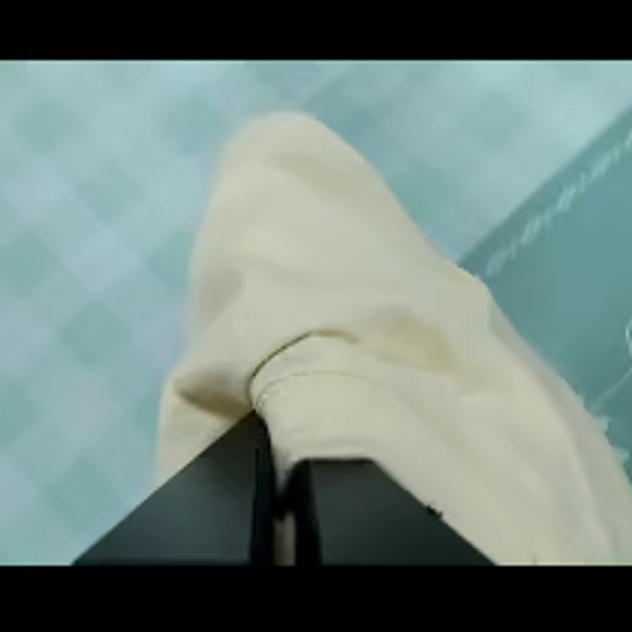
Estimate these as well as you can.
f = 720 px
depth of the spot at <254, 109>
Answer in centimetres. Return JSON.
Answer:
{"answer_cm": 53.8}
Quick one: depth of the spot at <437, 85> (centimetres)? Return JSON.
Answer:
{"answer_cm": 54.1}
Depth to the spot at <142, 161>, please. Answer in centimetres. Return JSON.
Answer:
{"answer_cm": 52.7}
how far is the spot at <142, 161> from the spot at <437, 85> in real life
Answer in centimetres. Return JSON.
Answer:
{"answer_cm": 22.5}
